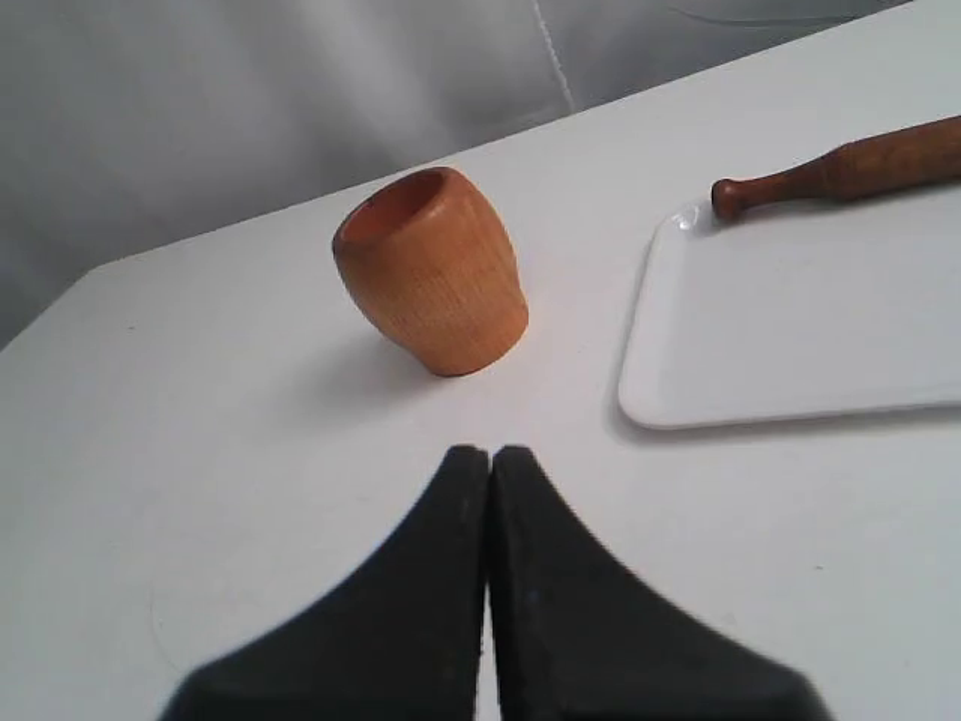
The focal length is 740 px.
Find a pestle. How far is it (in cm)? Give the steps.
Pixel: (841, 168)
Opposite edges: (834, 151), (844, 201)
Size in the image = √((844 − 834)² + (201 − 151)²) = 51 px
Actual size ≈ 2.9 cm
Depth = focal length × actual size / size in the image = 740 × 2.9 / 51 = 42.1 cm
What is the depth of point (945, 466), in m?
0.284
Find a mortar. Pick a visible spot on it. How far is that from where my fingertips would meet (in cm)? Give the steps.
Where the fingertips would meet: at (488, 539), depth ≈ 12.0 cm
Mortar: at (430, 272), depth ≈ 40.8 cm
Forward = object depth − fingertip depth = 40.8 − 12.0 = 28.8 cm
Right of the fingertips ≈ -2.8 cm
Down from the fingertips ≈ -6.6 cm
Distance = √(forward² + right² + down²) = √(28.8² + (-2.8)² + (-6.6)²) = 29.7 cm
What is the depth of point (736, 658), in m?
0.060
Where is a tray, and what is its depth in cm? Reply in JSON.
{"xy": [780, 323], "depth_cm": 38.1}
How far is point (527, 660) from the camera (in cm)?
6.1
